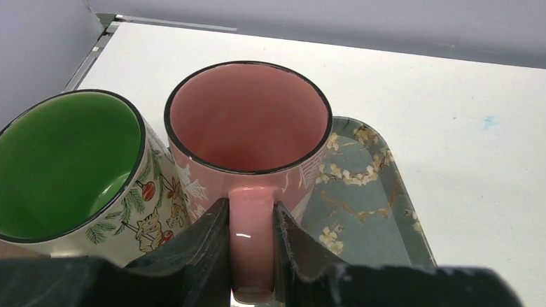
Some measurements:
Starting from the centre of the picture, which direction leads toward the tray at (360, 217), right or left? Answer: right
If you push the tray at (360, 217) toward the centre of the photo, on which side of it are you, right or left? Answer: right
